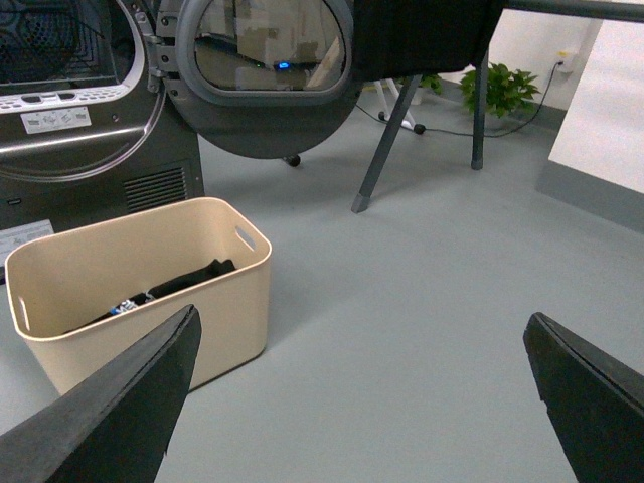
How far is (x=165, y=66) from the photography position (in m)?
0.848

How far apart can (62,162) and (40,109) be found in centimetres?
11.1

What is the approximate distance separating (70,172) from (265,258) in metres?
0.552

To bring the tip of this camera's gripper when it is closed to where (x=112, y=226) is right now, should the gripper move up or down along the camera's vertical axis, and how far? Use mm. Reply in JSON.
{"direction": "up", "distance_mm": 56}

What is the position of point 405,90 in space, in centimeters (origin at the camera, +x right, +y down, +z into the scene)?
(24.5, -46.3, 117.3)

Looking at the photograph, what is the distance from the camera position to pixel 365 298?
38.30 inches

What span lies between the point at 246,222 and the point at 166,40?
0.444m

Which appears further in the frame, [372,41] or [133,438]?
[372,41]

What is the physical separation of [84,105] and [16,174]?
0.655 ft

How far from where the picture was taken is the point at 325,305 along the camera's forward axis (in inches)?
37.12

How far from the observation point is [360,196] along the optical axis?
51.77 inches

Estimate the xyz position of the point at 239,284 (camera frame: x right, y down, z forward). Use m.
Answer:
(-0.128, 0.057, 0.631)

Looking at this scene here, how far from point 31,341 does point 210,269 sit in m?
0.365

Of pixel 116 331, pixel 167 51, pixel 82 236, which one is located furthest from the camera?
pixel 167 51

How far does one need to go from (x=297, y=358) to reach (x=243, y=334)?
15.8 centimetres

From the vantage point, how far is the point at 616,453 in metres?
0.073

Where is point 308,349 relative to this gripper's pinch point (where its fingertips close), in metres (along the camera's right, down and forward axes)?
(-0.037, 0.190, 0.720)

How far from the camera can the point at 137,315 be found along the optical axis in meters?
0.525

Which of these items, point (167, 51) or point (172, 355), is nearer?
point (172, 355)

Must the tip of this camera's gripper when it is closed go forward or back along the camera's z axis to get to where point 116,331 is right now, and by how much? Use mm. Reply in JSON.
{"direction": "forward", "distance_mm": 418}

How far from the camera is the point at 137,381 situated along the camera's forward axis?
0.072m

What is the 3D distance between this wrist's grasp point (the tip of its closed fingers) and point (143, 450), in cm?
5.6

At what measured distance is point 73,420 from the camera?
65 millimetres

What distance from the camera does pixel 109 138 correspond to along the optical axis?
0.887 m

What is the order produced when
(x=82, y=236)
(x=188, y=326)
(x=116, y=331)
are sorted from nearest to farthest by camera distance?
1. (x=188, y=326)
2. (x=116, y=331)
3. (x=82, y=236)

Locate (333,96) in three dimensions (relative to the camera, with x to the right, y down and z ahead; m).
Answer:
(0.031, -0.383, 1.011)
